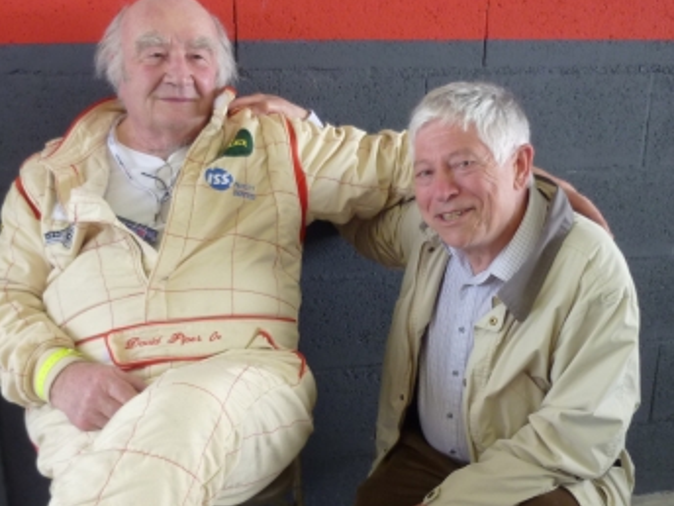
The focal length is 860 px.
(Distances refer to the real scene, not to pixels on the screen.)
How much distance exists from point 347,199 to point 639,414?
1157 mm

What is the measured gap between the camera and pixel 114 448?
4.26ft

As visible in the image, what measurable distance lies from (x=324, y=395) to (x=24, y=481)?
2.50 ft

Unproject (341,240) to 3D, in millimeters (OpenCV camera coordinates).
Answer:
(12, -29, 2110)

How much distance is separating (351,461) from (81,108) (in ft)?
3.64

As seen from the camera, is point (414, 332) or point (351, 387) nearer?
point (414, 332)

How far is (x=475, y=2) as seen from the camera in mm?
2063

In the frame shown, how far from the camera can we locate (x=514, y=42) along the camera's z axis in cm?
210

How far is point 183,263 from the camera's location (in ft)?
5.59

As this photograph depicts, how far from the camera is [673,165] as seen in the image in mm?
2281

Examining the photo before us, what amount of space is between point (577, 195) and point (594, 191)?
0.50 metres

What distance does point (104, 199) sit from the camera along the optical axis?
1.75 m

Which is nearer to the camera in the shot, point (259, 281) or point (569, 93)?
point (259, 281)

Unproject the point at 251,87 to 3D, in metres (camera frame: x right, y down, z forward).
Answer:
(-0.19, -0.37, 2.00)

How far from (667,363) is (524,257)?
3.39 ft

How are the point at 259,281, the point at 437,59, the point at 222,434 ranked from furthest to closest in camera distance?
the point at 437,59
the point at 259,281
the point at 222,434

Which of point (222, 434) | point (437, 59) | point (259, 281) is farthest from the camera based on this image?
point (437, 59)

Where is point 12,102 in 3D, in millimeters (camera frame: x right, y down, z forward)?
(-695, -318, 1876)

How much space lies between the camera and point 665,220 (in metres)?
2.31

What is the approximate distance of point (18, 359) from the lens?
1623 mm

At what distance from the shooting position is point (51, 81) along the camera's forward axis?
189 centimetres

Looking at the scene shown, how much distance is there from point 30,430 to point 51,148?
0.57 meters

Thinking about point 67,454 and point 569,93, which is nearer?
point 67,454
